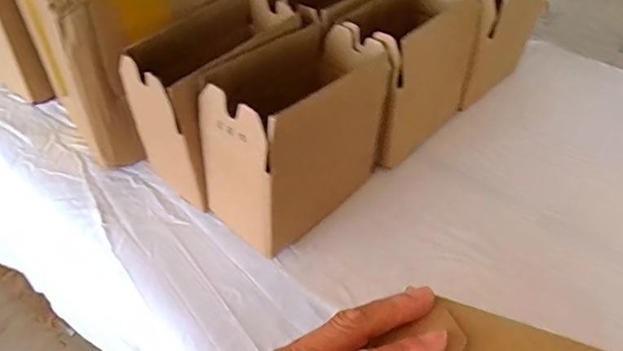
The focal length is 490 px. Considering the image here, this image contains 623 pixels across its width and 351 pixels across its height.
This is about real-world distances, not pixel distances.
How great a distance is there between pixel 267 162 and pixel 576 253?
33.6 cm

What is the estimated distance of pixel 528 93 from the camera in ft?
2.33

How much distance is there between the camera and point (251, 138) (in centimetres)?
40.2

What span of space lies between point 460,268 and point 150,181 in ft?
1.17

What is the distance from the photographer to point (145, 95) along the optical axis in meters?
0.50

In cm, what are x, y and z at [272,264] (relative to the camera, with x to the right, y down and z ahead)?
(-3.7, 8.6, 46.9)

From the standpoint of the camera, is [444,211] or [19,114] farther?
[19,114]

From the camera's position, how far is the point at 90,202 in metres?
0.54

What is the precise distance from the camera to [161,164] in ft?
1.87

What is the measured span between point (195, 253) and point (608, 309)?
39.4cm

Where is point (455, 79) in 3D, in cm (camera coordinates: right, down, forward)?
(18.3, -12.2, 61.8)

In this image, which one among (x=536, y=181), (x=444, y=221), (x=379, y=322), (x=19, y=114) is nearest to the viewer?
(x=379, y=322)

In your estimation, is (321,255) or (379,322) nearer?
(379,322)

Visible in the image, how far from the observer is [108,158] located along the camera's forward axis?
1.897 feet

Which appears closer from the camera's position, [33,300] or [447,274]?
[447,274]

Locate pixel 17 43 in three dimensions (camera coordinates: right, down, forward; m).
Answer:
(-0.401, -0.180, 0.665)

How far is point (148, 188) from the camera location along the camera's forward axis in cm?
56.1

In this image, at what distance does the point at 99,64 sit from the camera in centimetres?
49.1

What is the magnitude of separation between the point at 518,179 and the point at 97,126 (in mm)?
496

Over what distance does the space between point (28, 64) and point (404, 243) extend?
0.56 meters

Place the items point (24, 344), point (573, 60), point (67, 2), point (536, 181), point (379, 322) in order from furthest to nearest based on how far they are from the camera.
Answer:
point (24, 344) > point (573, 60) > point (536, 181) > point (67, 2) > point (379, 322)

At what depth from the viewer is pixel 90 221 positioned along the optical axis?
0.52 meters

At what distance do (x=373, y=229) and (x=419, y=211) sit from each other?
0.196 feet
